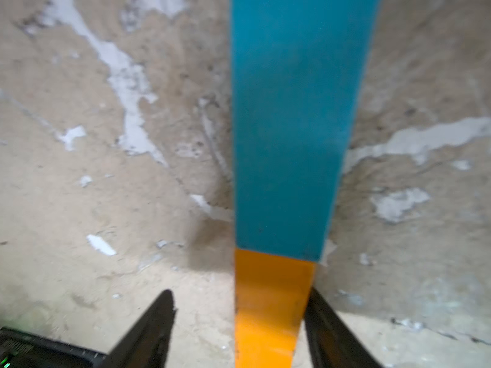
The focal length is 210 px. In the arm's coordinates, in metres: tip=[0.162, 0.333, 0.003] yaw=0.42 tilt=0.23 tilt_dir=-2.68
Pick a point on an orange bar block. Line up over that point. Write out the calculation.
Orange bar block: pixel (272, 279)
Spot straight below the gripper: (238, 301)
Error right in the picture ~ 0.014 m
Error up in the picture ~ 0.024 m
Picture right, in the arm's axes = (cos(yaw), sin(yaw)) = (cos(0.42), sin(0.42)) = (0.913, 0.408)
Picture up, in the arm's axes = (-sin(yaw), cos(yaw)) = (-0.408, 0.913)
Move = error right * picture right + error up * picture up = 0.014 * (0.913, 0.408) + 0.024 * (-0.408, 0.913) = (0.003, 0.028) m
Goal = tip + move = (0.162, 0.333) + (0.003, 0.028) = (0.165, 0.361) m
Length of the move = sqrt(0.003**2 + 0.028**2) = 0.028 m
Lined up before the move (within 0.02 m)? 0.028 >= 0.02, so no
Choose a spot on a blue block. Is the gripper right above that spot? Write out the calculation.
Blue block: pixel (276, 196)
Spot straight below the gripper: (238, 301)
Error right in the picture ~ 0.013 m
Error up in the picture ~ 0.058 m
Picture right, in the arm's axes = (cos(yaw), sin(yaw)) = (cos(0.42), sin(0.42)) = (0.913, 0.408)
Picture up, in the arm's axes = (-sin(yaw), cos(yaw)) = (-0.408, 0.913)
Move = error right * picture right + error up * picture up = 0.013 * (0.913, 0.408) + 0.058 * (-0.408, 0.913) = (-0.012, 0.058) m
Goal = tip + move = (0.162, 0.333) + (-0.012, 0.058) = (0.150, 0.391) m
Length of the move = sqrt((-0.012)**2 + 0.058**2) = 0.059 m
Lined up (within 0.02 m)? 0.059 >= 0.02, so no
